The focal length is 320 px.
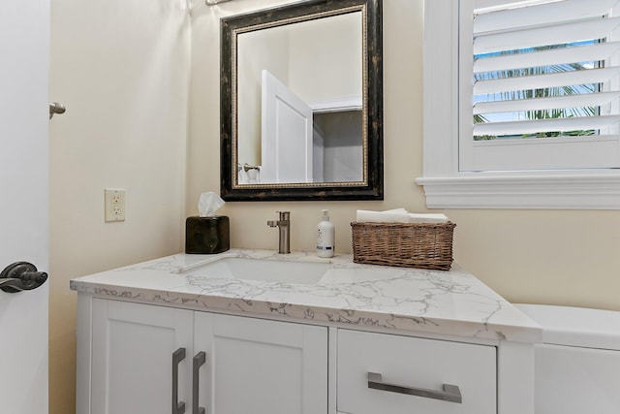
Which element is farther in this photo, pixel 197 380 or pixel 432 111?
pixel 432 111

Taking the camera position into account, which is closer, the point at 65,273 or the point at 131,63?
the point at 65,273

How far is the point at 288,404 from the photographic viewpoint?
2.19 ft

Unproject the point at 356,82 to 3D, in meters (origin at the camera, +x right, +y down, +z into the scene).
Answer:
(0.18, -0.47, 1.23)

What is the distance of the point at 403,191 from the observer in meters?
1.20

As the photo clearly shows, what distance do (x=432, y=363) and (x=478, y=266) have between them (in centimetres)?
64

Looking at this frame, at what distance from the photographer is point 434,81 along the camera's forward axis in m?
1.15

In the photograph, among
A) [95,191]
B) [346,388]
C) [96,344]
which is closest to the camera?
[346,388]

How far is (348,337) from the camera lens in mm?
641

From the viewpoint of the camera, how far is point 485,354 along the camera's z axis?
0.58 metres

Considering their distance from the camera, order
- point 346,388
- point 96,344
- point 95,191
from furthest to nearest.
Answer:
point 95,191 → point 96,344 → point 346,388

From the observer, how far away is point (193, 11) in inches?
57.4

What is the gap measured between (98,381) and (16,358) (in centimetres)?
22

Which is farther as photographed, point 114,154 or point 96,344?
point 114,154

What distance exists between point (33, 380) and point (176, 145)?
947 millimetres

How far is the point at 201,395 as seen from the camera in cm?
73

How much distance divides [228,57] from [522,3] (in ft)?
3.64

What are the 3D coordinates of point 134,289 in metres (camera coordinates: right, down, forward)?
(-0.42, 0.20, 0.78)

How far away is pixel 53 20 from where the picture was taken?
0.89 m

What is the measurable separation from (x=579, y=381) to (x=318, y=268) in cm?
74

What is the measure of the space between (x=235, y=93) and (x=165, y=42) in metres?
0.34

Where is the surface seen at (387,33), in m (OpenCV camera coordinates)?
(0.29, -0.65, 1.21)

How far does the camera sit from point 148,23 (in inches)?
48.3
